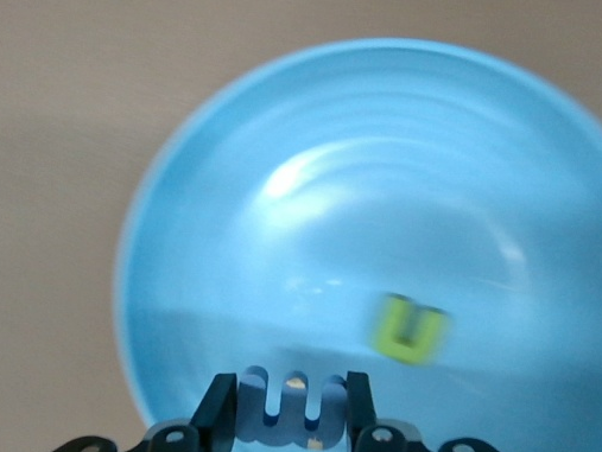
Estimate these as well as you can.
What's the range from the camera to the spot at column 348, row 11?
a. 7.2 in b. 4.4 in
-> a
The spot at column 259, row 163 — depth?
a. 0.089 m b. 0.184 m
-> b
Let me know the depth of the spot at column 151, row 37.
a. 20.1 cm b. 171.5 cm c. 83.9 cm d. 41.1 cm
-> a
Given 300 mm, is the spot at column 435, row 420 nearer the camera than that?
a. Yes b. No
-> a
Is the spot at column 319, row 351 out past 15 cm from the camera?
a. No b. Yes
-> b
